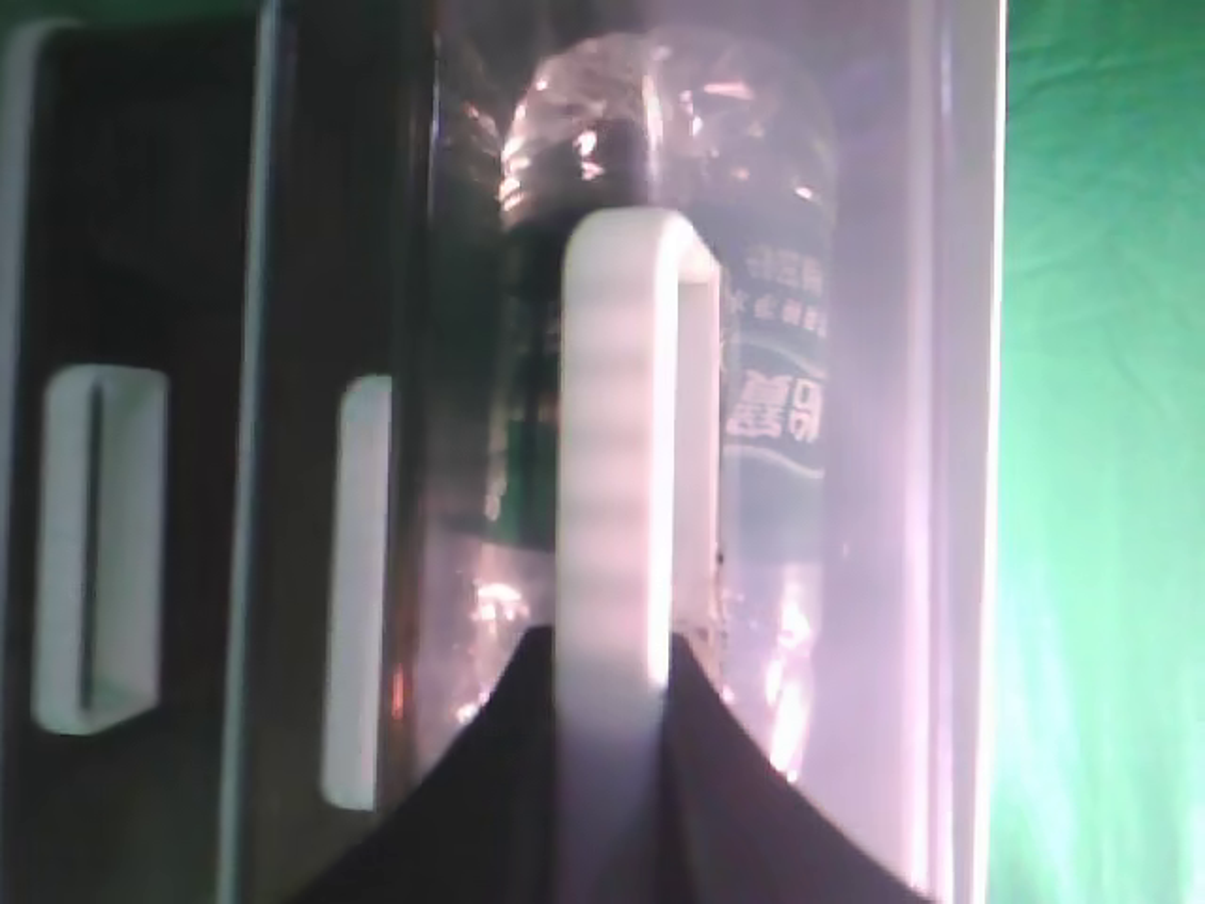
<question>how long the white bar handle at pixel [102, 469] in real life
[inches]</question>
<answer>Best guess, 3.7in.</answer>
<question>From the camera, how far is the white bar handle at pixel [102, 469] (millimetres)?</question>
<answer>It's roughly 243mm from the lens.</answer>
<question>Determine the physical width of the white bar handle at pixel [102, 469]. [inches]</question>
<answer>1.2in or so.</answer>
